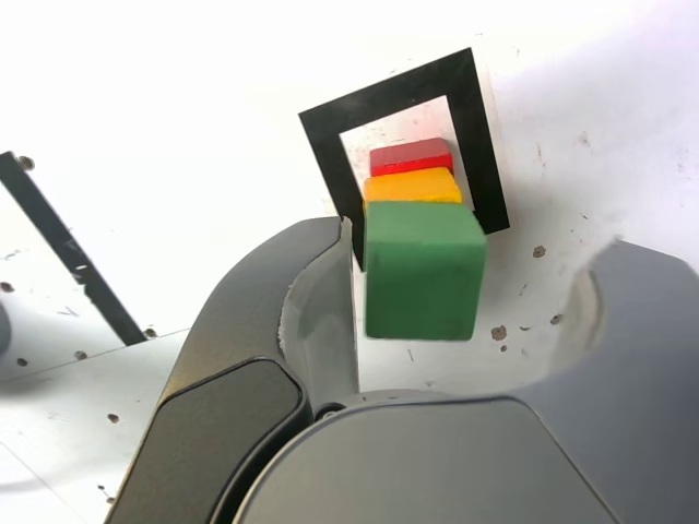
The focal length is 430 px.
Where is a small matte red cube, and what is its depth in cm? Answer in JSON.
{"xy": [426, 153], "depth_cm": 21.9}
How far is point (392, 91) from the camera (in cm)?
23.0
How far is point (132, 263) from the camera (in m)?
0.286
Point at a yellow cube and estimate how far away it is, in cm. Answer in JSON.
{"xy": [433, 185], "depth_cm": 19.0}
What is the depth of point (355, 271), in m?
0.278
